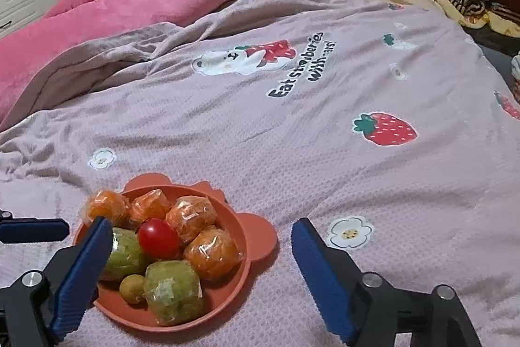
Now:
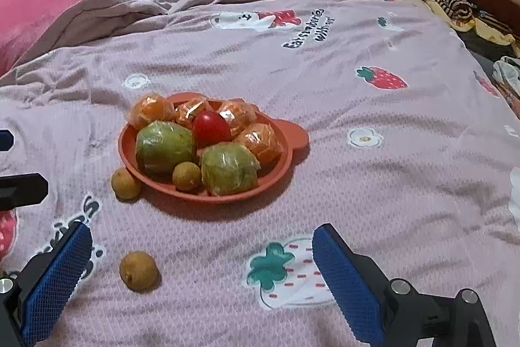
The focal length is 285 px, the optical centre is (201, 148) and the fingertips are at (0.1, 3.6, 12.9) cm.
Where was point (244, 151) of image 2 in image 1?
[186, 274]
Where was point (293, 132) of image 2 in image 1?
[258, 233]
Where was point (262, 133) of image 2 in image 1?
[212, 247]
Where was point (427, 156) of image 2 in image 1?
[428, 252]
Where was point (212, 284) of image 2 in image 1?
out of view
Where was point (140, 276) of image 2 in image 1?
out of view
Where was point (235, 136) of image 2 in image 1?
[188, 243]
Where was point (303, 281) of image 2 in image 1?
out of view
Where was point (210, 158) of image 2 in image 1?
[148, 285]
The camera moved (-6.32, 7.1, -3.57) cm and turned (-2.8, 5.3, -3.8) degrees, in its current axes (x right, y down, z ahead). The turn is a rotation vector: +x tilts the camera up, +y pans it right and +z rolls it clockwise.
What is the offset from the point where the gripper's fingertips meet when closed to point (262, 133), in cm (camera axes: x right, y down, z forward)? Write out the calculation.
Same point in image 1: (212, 247)
Lens distortion: small
Corrected for the turn = (212, 247) rotated by (2.8, -5.3, 3.8) degrees = (180, 231)
Shift in y = 231 - 133 = 98 px
Pixels from centre = 231 - 148 = 83 px
Depth = (focal length * move down - pixels from centre * move ahead) / shift = (285 * 7.1 - 83 * (-3.57)) / 98 = (2023.5 - (-296.31)) / 98 = 2319.81 / 98 = 23.7 cm
Right of the camera = (x - centre x) * depth / focal length = (262 - 201) * 23.7 / 285 = 5.1 cm
Down from the camera = (y - centre y) * depth / focal length = (133 - 148) * 23.7 / 285 = -1.2 cm
Offset = (right, down, depth) - fingertips = (5.1, -1.2, 23.7) - (0.1, 3.6, 12.9) = (5.0, -4.8, 10.8) cm
Between the fingers? no
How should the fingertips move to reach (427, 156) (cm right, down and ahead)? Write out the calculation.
Same point in image 1: (428, 252)
Lens distortion: too large to triangulate
Depth by eye ≈ 20.5 cm
Right of the camera ≈ 21.3 cm
Down from the camera ≈ 0.7 cm
Offset = (right, down, depth) - fingertips = (21.3, 0.7, 20.5) - (0.1, 3.6, 12.9) = (21.2, -2.9, 7.6) cm
Between the fingers? no
